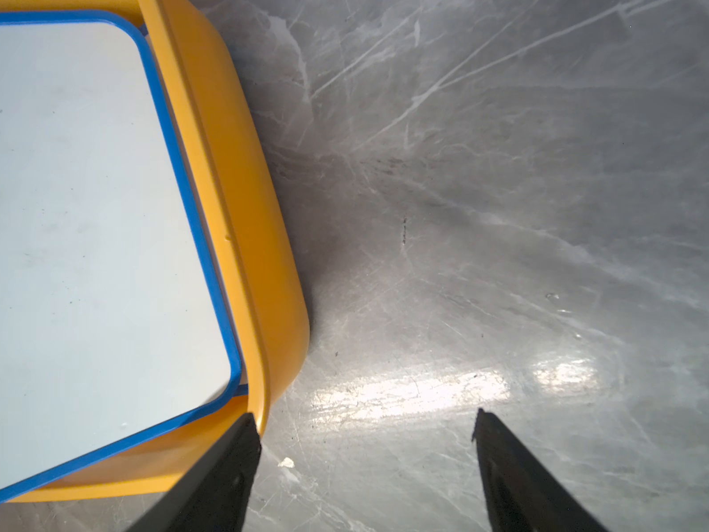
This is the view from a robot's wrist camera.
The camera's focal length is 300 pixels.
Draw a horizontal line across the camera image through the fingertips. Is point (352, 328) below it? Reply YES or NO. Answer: NO.
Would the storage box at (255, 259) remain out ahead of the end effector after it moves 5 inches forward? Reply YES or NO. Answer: NO.
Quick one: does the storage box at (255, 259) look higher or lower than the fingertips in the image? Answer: Higher.
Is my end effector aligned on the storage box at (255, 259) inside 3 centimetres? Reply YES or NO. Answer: NO.
